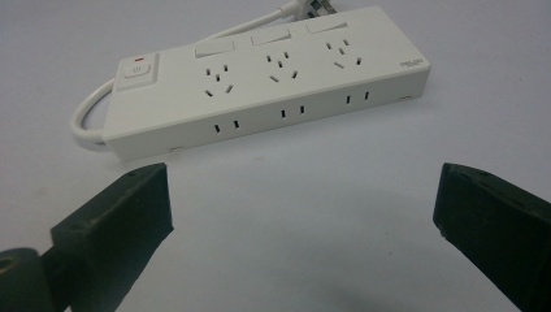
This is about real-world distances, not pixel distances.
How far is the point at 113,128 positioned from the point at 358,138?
155mm

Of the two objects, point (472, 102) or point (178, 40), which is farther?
point (178, 40)

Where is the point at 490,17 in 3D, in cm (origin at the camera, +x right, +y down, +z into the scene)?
(18.6, -11.9, 24.2)

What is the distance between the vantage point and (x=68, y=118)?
22.6cm

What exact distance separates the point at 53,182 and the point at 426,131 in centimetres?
24.6

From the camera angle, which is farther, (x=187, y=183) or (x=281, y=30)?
(x=281, y=30)

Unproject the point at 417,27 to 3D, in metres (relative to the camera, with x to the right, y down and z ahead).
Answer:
(0.125, -0.111, 0.245)

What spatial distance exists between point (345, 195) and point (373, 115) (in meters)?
0.066

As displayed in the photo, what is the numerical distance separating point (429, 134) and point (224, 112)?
0.129m

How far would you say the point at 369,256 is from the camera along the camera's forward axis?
13.7 cm

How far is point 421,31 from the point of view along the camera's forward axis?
0.242 m

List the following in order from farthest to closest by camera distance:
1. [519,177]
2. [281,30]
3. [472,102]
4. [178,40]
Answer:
[178,40], [281,30], [472,102], [519,177]

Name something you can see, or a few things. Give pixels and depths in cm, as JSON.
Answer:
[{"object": "power strip", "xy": [260, 81], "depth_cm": 18.7}, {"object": "switch", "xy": [139, 68], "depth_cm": 20.8}]

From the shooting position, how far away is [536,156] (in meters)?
0.159

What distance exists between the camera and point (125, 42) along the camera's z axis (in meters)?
0.289

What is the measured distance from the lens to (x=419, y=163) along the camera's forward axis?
165 millimetres

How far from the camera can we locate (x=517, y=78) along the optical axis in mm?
196

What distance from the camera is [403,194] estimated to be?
154 millimetres
